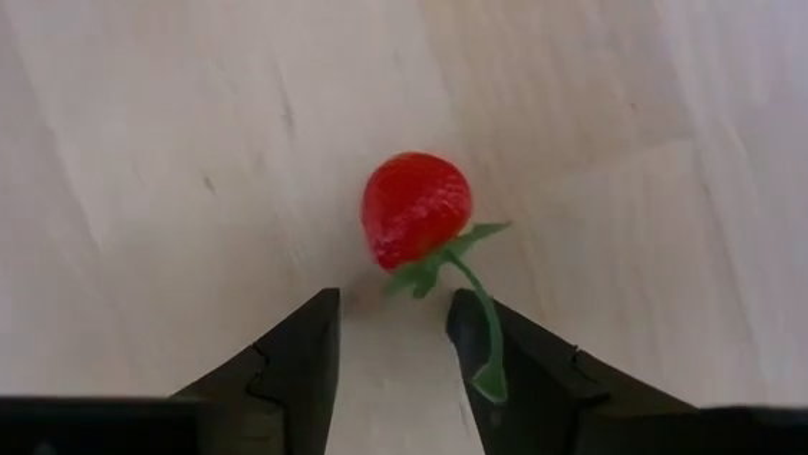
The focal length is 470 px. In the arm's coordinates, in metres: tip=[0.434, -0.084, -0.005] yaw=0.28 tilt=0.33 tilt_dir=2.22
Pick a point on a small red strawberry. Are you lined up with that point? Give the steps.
Small red strawberry: at (418, 203)
Where the gripper would land: (403, 309)
Gap right in the picture ≈ 0.003 m
Gap up in the picture ≈ 0.024 m
Picture right, in the arm's axes = (cos(yaw), sin(yaw)) = (cos(0.28), sin(0.28)) = (0.961, 0.276)
Picture up, in the arm's axes = (-sin(yaw), cos(yaw)) = (-0.276, 0.961)
Move = gap right × picture right + gap up × picture up = 0.003 × (0.961, 0.276) + 0.024 × (-0.276, 0.961) = (-0.004, 0.024) m
New position = tip + move = (0.434, -0.084) + (-0.004, 0.024) = (0.430, -0.060) m
Length of the move = √((-0.004)² + 0.024²) = 0.024 m
Lined up (within 0.02 m)? 0.024 ≥ 0.02, so no
